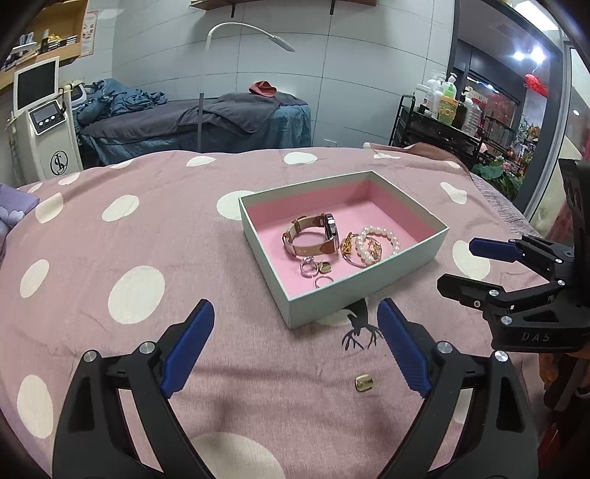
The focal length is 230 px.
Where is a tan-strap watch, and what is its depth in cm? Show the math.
Pixel: (324, 220)
Opposite edges: (282, 239), (337, 232)
Size in pixels = sqrt((337 - 282)**2 + (239 - 232)**2) = 55 px
Real size ~ 6.0 cm
Distance from the camera = focal length * real size / size in pixels = 230 * 6.0 / 55 = 25.1 cm
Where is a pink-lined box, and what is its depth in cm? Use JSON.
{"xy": [359, 200], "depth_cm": 33.3}
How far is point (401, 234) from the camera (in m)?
0.279
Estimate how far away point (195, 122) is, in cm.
74.3
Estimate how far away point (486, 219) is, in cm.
31.6
